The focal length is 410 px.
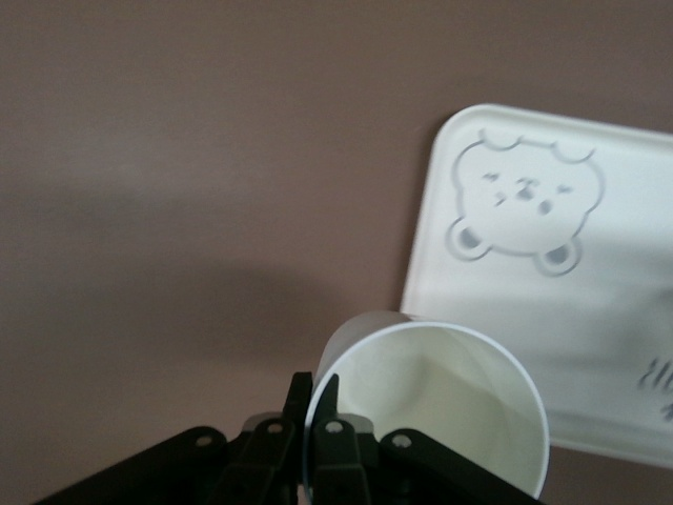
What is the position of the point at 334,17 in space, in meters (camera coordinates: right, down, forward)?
(-0.003, -0.163, 0.276)

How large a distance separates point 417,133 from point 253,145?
11.5 centimetres

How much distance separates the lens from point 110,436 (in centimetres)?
31.3

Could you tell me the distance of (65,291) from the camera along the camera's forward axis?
0.30 meters

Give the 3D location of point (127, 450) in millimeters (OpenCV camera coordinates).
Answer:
(-165, 151, 314)

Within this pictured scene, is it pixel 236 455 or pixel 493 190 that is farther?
pixel 493 190

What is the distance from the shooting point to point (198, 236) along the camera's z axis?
0.967ft

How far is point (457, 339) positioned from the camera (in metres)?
0.19

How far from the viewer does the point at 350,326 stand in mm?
194

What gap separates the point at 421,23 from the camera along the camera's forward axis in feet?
0.90

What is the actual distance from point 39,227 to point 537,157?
0.36 meters

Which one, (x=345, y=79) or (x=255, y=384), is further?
(x=255, y=384)

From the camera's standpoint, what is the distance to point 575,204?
0.912ft

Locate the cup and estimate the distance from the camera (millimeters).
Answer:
(442, 410), 195 millimeters

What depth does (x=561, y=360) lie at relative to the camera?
289mm

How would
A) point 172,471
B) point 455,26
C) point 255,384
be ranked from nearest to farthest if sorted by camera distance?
point 172,471
point 455,26
point 255,384

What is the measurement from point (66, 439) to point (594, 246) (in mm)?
419

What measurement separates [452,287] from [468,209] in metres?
0.06

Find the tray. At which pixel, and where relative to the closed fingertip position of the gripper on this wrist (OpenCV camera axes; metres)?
[620,316], offset (0.208, -0.021, 0.120)
